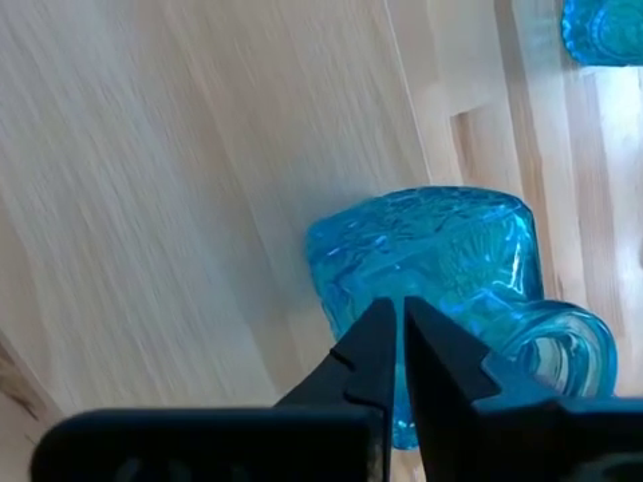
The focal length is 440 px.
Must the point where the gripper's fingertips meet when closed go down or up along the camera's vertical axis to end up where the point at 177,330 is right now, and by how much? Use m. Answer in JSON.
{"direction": "down", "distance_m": 0.022}

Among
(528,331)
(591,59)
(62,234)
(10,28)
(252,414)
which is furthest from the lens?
(591,59)

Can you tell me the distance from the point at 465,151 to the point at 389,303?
19.8 centimetres

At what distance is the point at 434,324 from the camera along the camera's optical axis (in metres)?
0.08

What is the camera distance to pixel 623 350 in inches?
14.13

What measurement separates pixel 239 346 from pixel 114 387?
57 mm

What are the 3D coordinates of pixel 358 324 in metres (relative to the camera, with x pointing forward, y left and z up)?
(0.086, -0.007, -0.017)

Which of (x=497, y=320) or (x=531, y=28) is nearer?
(x=497, y=320)

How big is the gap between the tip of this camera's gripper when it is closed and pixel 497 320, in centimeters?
4.2

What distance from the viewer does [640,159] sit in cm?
30.8

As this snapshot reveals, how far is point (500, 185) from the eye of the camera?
0.28m

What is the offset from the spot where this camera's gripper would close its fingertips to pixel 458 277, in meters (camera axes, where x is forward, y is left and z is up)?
(0.027, -0.024, 0.007)

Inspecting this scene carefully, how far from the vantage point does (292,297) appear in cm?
21.5

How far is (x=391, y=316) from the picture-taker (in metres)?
0.09

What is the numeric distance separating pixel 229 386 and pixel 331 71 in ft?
0.51

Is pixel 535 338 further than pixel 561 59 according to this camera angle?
No

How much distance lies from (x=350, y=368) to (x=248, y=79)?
14.9 centimetres

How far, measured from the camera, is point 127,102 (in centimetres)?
17.5

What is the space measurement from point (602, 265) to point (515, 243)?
24.7 centimetres

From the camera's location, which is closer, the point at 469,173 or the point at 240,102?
the point at 240,102

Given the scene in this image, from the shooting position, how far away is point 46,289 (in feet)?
0.61

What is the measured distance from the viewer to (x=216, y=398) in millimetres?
219

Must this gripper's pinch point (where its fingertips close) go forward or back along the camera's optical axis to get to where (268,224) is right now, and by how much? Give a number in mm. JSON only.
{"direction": "forward", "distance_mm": 94}

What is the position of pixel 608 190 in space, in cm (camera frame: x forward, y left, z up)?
(30.8, -21.5, 3.8)

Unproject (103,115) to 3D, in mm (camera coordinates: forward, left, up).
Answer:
(174, 83, 48)

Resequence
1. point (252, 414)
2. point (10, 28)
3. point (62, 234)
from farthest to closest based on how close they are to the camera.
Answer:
point (62, 234) → point (10, 28) → point (252, 414)
